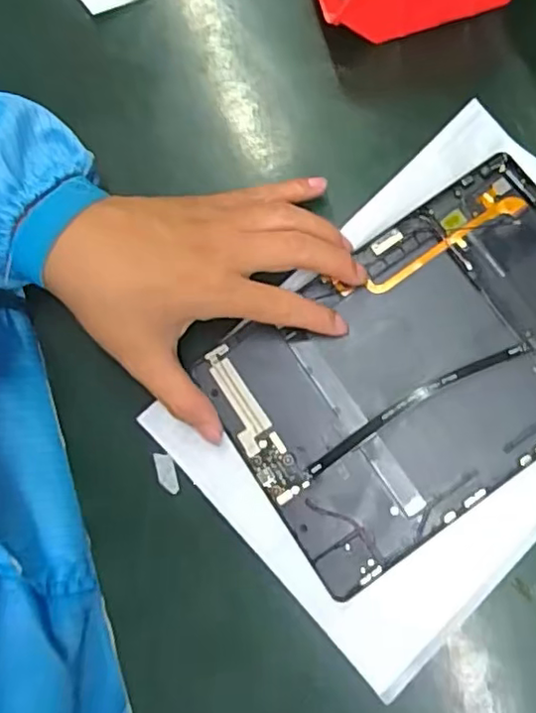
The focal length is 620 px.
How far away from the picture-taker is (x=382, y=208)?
366 mm

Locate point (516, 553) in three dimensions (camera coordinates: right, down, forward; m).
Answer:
(0.134, 0.105, 0.335)

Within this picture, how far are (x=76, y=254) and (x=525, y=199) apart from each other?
0.858ft

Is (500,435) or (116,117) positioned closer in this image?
(500,435)

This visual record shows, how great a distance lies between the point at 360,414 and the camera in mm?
354

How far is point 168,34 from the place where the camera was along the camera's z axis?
0.406 metres

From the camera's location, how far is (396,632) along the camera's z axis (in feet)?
1.105

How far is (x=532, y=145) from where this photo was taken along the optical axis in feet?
1.193

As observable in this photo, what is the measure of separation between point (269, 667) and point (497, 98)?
0.361 metres

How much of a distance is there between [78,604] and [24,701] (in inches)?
2.12

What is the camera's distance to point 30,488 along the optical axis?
382mm

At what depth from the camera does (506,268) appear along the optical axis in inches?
14.07

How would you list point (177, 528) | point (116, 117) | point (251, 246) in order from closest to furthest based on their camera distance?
point (251, 246), point (177, 528), point (116, 117)

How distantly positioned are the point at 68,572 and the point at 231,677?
113 mm

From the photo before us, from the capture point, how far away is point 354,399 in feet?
1.171

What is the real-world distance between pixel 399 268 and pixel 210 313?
119 mm

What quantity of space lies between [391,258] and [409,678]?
22.8 cm

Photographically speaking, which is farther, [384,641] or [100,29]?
[100,29]

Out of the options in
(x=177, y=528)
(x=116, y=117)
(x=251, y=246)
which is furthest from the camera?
(x=116, y=117)

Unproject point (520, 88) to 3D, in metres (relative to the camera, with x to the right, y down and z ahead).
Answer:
(0.164, -0.174, 0.376)

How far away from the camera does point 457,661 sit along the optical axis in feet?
1.100

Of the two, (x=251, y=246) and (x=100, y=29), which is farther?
(x=100, y=29)

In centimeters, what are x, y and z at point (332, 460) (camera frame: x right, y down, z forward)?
(3.7, 5.8, 35.4)
